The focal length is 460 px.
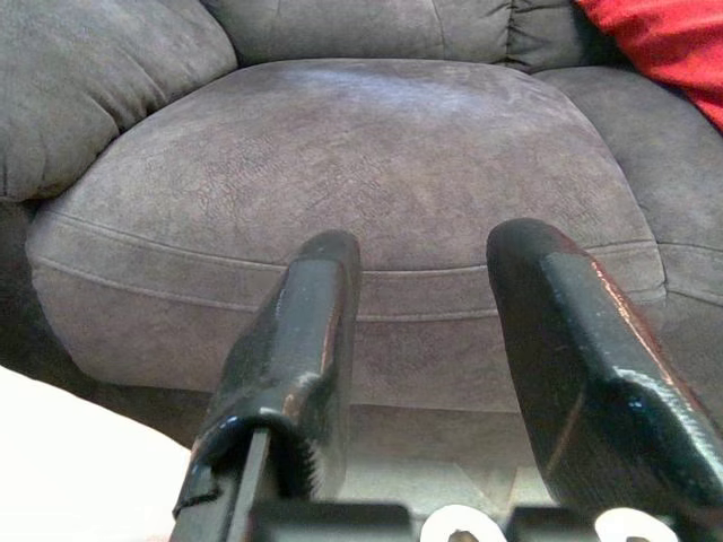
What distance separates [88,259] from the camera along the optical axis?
0.362m

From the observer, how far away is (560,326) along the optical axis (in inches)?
2.52

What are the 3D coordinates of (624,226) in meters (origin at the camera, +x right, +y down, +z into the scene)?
(0.214, -0.026, 0.367)

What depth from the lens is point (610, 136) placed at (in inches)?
18.25

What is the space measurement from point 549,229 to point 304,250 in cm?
4.5

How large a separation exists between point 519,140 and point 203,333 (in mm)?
325

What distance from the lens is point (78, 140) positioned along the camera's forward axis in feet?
1.252

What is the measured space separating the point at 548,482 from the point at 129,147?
17.19 inches

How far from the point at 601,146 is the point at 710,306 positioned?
17.5cm

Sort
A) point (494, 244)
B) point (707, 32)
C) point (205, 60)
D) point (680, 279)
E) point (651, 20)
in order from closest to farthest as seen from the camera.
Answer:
1. point (494, 244)
2. point (680, 279)
3. point (707, 32)
4. point (651, 20)
5. point (205, 60)

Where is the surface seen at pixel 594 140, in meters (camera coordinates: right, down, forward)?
(0.229, -0.115, 0.443)

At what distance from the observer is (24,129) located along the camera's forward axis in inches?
13.40

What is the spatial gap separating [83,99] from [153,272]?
6.73 inches

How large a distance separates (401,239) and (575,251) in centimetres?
28.1

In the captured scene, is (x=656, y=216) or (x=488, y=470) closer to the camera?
(x=656, y=216)

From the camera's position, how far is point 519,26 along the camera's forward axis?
0.741 metres

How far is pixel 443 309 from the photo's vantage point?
36.4 centimetres

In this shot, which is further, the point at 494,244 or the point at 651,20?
the point at 651,20

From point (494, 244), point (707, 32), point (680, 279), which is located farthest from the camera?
point (707, 32)

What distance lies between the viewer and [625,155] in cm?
43.4

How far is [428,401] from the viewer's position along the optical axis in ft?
1.375

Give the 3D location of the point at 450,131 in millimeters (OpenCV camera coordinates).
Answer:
(82, -116, 415)
